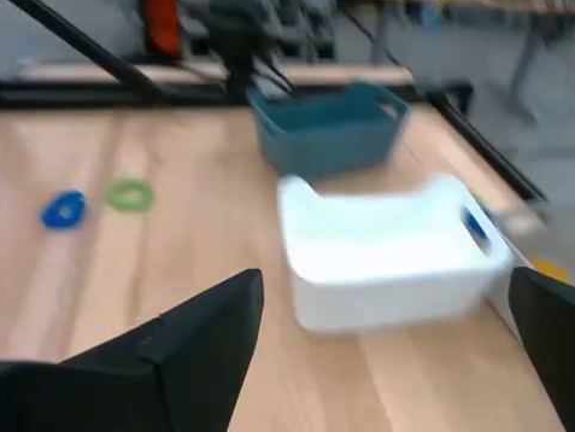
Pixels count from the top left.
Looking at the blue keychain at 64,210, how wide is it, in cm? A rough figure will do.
4 cm
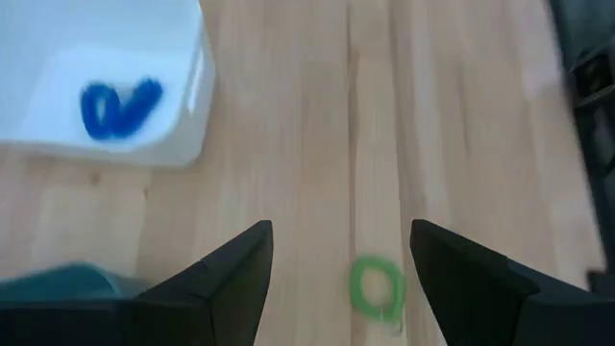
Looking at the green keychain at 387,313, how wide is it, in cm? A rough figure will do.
4 cm
